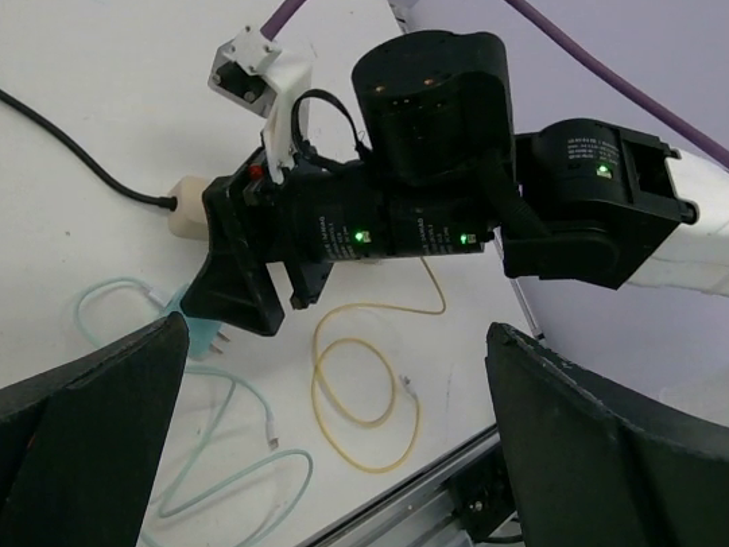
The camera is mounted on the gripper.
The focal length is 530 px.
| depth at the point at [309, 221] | 0.295 metres |
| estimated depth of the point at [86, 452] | 0.095 metres |
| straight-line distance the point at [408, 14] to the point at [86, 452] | 1.013 metres |
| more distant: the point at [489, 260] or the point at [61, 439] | the point at [489, 260] |
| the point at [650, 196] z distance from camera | 0.249 metres |
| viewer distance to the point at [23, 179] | 0.379 metres |
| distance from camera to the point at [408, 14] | 0.960 metres |
